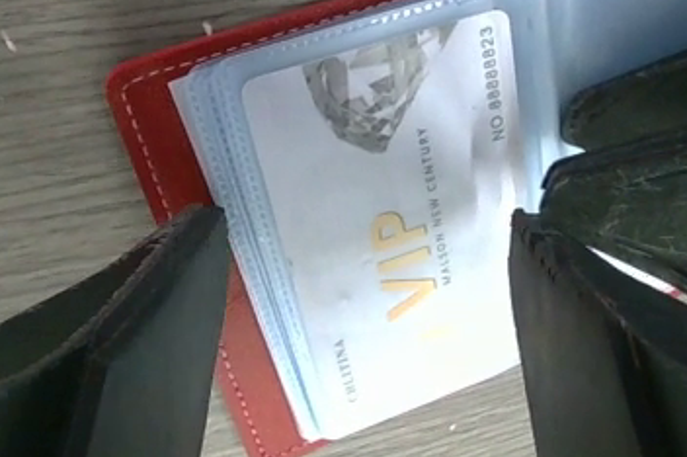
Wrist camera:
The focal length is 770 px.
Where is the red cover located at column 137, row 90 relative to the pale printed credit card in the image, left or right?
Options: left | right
left
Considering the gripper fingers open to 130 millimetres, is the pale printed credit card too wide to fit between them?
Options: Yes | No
No
